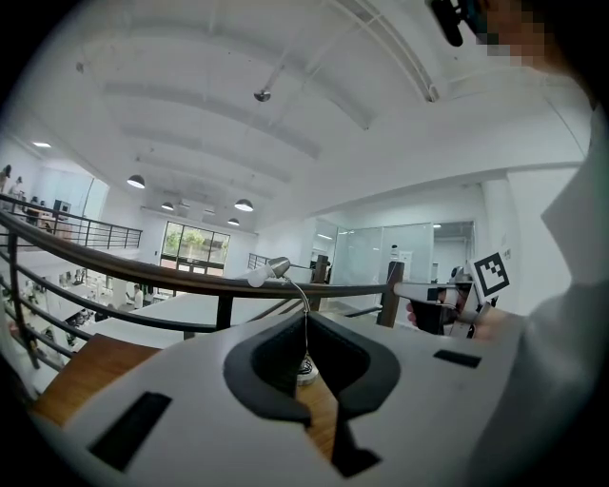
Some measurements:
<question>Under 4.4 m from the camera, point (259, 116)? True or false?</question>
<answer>True</answer>
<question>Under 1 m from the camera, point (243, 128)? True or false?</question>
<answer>False</answer>
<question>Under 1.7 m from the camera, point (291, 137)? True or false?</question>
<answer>False</answer>
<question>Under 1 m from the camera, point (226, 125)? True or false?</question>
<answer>False</answer>
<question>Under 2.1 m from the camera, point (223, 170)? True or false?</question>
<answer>False</answer>
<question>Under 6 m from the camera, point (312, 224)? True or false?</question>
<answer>True</answer>
